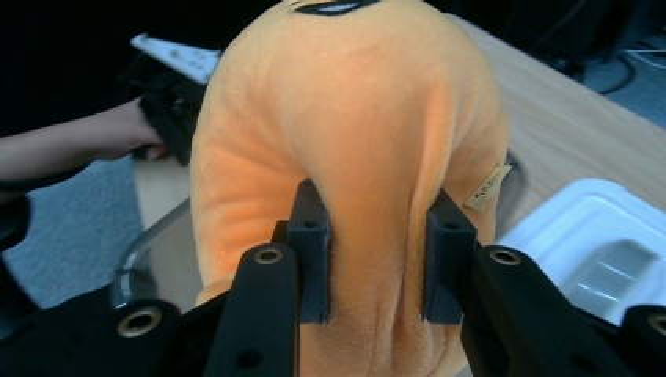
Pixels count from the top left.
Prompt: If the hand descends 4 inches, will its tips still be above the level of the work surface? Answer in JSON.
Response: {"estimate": true}

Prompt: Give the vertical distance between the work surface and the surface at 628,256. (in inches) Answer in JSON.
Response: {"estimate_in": 1.6}

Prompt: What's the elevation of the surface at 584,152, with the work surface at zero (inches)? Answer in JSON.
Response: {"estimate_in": 0.0}

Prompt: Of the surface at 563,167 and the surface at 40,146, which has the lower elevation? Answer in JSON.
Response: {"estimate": "surface at 563,167"}

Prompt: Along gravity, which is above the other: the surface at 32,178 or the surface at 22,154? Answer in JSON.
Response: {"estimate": "surface at 22,154"}

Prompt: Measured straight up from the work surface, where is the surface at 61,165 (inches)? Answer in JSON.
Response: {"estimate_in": 1.5}

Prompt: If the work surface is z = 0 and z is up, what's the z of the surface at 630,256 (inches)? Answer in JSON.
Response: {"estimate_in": 1.6}

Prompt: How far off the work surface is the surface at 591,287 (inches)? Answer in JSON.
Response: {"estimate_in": 1.4}

